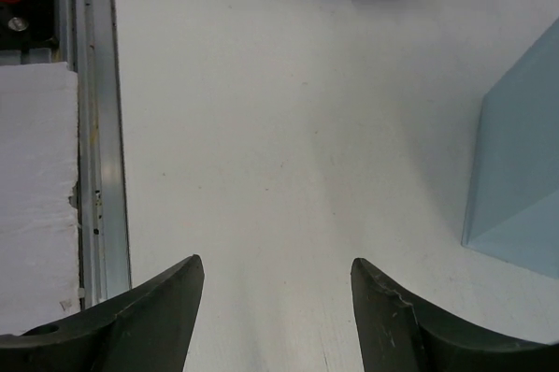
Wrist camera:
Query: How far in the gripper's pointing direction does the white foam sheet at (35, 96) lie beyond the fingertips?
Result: The forward offset of the white foam sheet at (35, 96) from the gripper's fingertips along the tool axis is 0.254 metres.
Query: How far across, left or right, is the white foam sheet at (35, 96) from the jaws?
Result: The horizontal offset in the image from the tool tip to the white foam sheet at (35, 96) is 0.259 metres left.
